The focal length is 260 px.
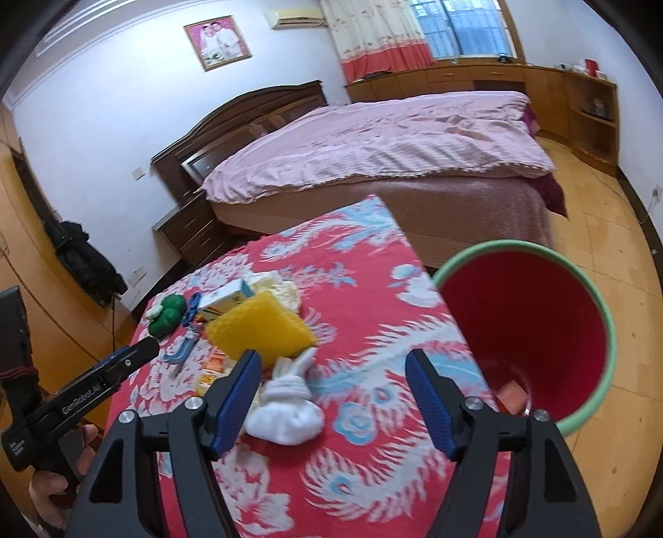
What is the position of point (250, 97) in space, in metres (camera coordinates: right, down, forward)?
(-0.778, -1.818, 1.833)

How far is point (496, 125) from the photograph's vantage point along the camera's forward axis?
1.772 feet

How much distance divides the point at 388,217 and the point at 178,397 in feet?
1.275

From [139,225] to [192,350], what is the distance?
1896mm

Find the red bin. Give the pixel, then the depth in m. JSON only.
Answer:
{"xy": [535, 327], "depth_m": 0.292}

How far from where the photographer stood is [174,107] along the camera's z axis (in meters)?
1.409

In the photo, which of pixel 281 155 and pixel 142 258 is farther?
pixel 142 258

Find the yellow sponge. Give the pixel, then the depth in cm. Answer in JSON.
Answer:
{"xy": [259, 327], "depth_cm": 20.1}

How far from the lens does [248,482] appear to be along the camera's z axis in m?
0.165

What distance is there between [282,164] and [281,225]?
0.313m

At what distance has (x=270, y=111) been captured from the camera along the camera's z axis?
204.2 centimetres

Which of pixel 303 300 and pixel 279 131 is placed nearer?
pixel 303 300

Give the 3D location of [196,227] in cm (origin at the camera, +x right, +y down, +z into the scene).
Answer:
(-98.1, -43.2, 161.0)

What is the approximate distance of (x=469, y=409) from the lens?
0.070 m

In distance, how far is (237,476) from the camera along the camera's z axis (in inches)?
6.70

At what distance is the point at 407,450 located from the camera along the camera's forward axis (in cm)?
14.9

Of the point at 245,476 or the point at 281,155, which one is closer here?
the point at 245,476

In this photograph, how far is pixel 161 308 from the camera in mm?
375

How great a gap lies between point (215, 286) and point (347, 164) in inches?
25.74

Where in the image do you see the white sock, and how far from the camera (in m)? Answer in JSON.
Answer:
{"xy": [288, 408], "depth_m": 0.168}
